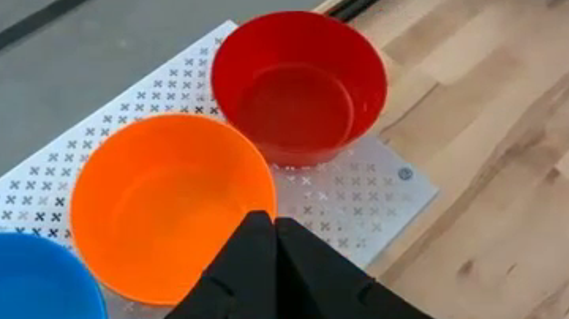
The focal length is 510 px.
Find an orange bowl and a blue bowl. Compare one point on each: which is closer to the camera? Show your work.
Orange bowl: at (176, 176), depth ≈ 34.5 cm
Blue bowl: at (3, 292), depth ≈ 30.7 cm
Depths: 30.7 < 34.5
Closer to the camera: blue bowl
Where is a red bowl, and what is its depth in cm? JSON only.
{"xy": [299, 71], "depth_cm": 39.8}
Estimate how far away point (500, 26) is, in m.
0.615
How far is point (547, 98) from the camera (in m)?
0.561
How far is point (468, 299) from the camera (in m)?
0.453
